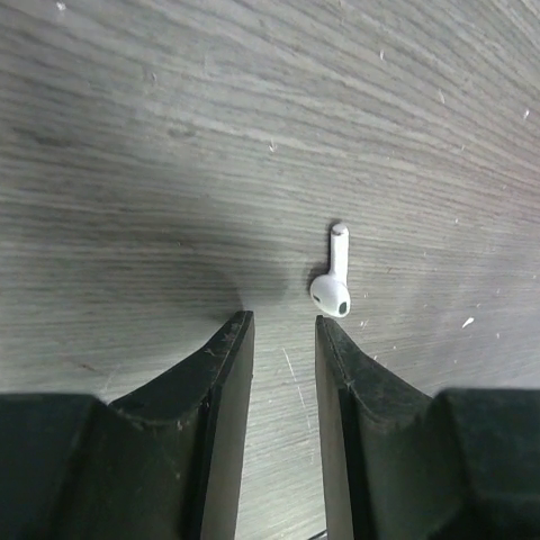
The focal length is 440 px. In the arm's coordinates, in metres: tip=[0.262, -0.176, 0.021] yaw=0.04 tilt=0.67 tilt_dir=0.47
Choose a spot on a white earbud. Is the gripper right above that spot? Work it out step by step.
White earbud: pixel (333, 282)
Where the gripper would land: (266, 307)
Gap right in the picture ≈ 0.025 m
Gap up in the picture ≈ 0.004 m
Picture right, in the arm's axes = (cos(yaw), sin(yaw)) = (cos(0.04), sin(0.04)) = (0.999, 0.040)
Picture up, in the arm's axes = (-sin(yaw), cos(yaw)) = (-0.040, 0.999)
Move = gap right * picture right + gap up * picture up = 0.025 * (0.999, 0.040) + 0.004 * (-0.040, 0.999) = (0.025, 0.005) m
New position = tip + move = (0.262, -0.176) + (0.025, 0.005) = (0.287, -0.171) m
Distance to move = sqrt(0.025^2 + 0.005^2) = 0.025 m
Lined up (within 0.02 m)? 0.025 >= 0.02, so no
